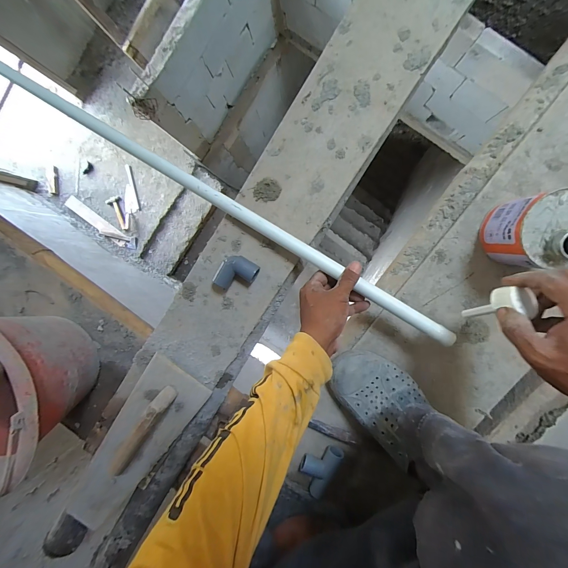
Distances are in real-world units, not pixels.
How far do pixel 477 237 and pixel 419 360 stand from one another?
21.5 centimetres

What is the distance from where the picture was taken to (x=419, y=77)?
0.406 metres

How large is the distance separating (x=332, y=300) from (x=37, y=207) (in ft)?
7.417

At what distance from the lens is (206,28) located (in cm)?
148.0

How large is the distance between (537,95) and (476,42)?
4.339 feet

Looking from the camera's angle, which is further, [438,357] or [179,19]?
[179,19]

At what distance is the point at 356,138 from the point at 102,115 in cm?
246.8

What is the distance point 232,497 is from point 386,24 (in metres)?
0.609

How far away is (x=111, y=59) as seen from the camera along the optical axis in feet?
6.819

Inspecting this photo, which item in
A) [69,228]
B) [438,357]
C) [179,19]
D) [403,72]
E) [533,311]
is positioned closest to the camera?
[533,311]

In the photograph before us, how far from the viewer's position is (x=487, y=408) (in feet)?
1.540

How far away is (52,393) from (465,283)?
27.04 inches

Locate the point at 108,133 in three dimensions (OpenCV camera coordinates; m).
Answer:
(-0.263, -0.225, 0.421)

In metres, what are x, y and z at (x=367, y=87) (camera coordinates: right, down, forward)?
(0.122, -0.287, 0.413)

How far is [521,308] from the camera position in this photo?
30.4 centimetres

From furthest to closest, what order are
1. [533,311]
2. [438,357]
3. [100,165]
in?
1. [100,165]
2. [438,357]
3. [533,311]

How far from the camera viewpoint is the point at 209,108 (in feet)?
6.243

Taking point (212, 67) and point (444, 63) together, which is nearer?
point (444, 63)

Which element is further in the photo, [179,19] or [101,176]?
[101,176]

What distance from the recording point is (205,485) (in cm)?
24.8

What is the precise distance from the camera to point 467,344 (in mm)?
458

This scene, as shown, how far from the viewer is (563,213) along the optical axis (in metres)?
0.344

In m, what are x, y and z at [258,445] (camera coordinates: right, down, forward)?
(-0.024, 0.155, 0.270)
